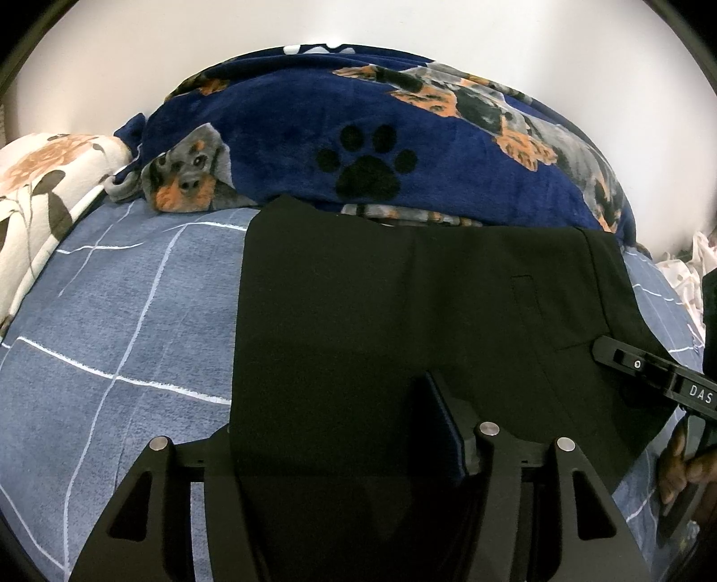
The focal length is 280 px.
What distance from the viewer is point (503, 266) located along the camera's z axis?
0.146 metres

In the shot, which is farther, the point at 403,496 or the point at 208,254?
the point at 208,254

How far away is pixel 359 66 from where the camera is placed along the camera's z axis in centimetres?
19.7

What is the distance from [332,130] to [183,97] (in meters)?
0.235

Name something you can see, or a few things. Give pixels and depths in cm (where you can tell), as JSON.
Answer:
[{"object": "pants", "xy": [403, 305], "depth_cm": 12.5}, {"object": "bed", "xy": [112, 313]}, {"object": "blanket", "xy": [291, 134], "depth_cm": 18.3}]

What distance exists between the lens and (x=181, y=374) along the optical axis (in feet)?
0.366

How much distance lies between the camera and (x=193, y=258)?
0.161m

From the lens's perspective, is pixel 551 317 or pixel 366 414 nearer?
pixel 366 414

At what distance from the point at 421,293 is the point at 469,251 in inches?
1.72

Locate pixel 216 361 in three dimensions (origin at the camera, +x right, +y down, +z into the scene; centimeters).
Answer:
(-7.0, 3.0, 12.1)

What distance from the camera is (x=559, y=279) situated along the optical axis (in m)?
0.149

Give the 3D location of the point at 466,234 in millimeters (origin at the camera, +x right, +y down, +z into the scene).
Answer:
(64, -39, 151)

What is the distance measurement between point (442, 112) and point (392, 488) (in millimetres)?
262

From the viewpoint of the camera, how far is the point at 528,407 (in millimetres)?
106

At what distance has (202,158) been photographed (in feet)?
0.593

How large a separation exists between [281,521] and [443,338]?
0.331ft

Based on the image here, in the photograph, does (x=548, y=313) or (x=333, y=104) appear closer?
(x=548, y=313)

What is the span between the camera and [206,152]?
0.588 ft
